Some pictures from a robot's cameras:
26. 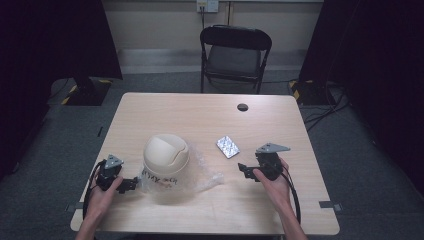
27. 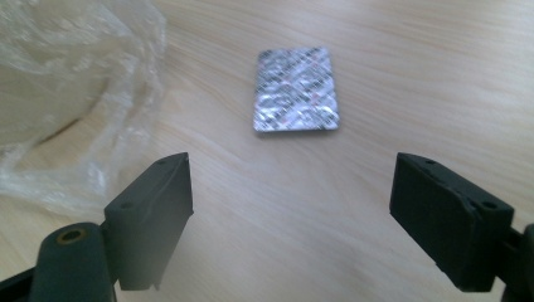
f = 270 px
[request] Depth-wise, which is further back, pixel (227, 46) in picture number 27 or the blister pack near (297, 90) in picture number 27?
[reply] Pixel (227, 46) in picture number 27 is the farther one.
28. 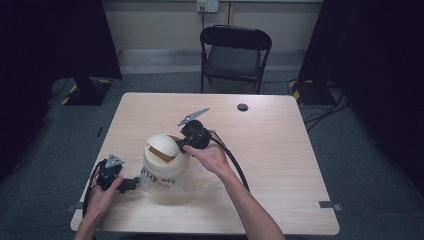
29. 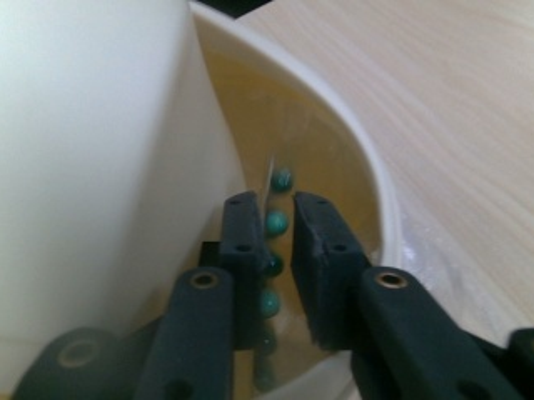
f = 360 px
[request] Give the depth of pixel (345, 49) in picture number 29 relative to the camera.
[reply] It's roughly 34.0 cm from the lens.
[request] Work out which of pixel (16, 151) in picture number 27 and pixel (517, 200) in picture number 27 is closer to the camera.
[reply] Pixel (517, 200) in picture number 27 is in front.
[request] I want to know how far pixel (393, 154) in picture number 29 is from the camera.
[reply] About 27.5 cm.
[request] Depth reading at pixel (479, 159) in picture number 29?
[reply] I'd say 26.3 cm.
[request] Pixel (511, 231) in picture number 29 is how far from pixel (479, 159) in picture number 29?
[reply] About 5.6 cm, straight-line.
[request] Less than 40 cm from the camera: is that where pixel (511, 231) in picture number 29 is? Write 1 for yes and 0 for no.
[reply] 1
